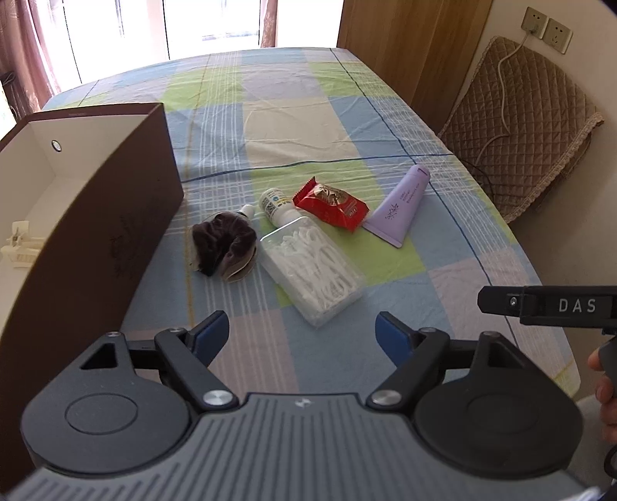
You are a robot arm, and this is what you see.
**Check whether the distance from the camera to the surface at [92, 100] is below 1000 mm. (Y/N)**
Y

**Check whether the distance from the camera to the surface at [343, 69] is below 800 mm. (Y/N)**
Y

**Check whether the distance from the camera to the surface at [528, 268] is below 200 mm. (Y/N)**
N

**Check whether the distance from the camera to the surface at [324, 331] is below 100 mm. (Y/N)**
N

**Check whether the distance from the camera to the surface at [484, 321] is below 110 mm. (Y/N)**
N

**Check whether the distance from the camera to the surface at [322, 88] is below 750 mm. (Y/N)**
Y

